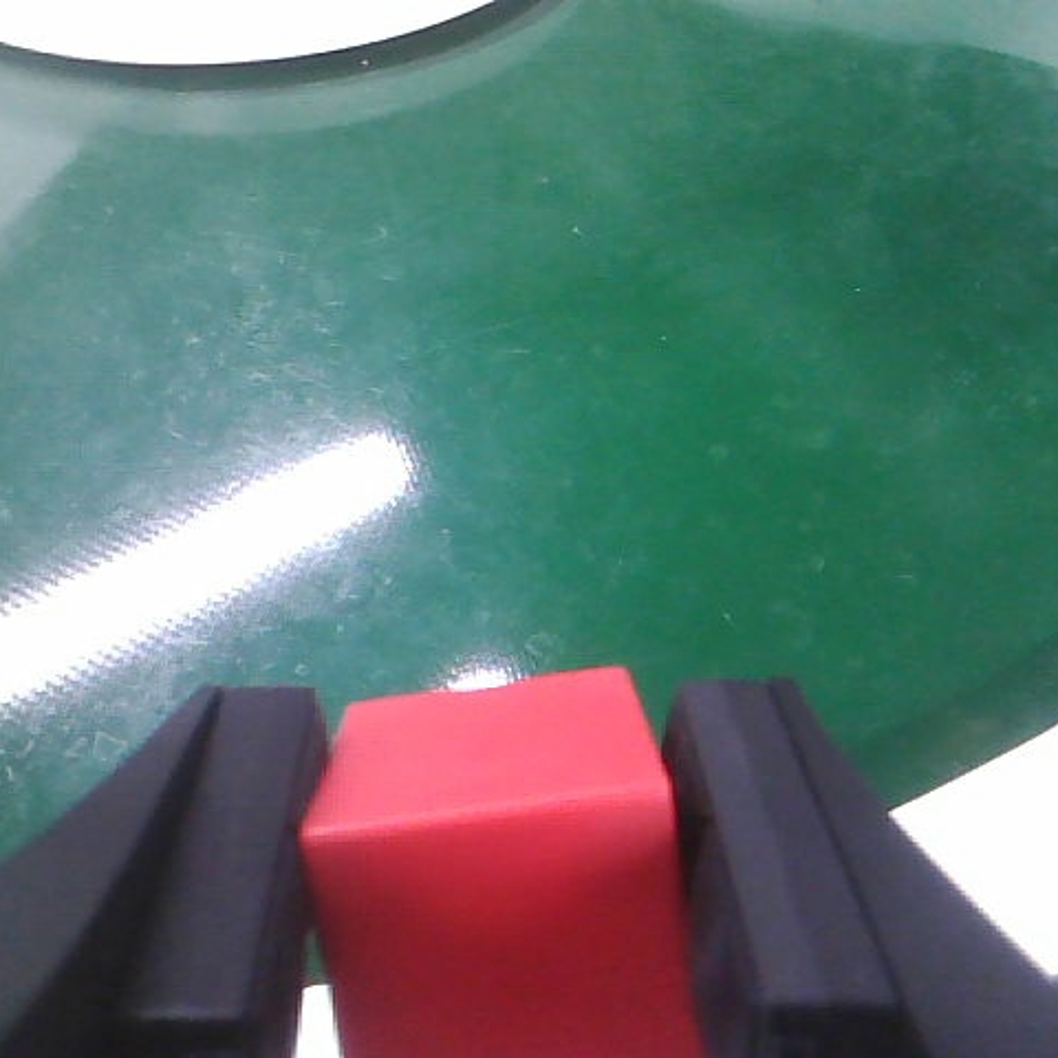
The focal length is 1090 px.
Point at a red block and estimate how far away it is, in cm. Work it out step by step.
Location: (492, 827)
Opposite edges: (316, 900), (677, 859)
Apparent span = sqrt((677 - 316)**2 + (900 - 859)**2) = 363 px
True span ~ 3.3 cm
Distance from the camera = focal length * true span / apparent span = 1090 * 3.3 / 363 = 9.9 cm
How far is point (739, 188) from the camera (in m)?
0.563
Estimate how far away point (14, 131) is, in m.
0.602
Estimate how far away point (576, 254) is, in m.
0.537
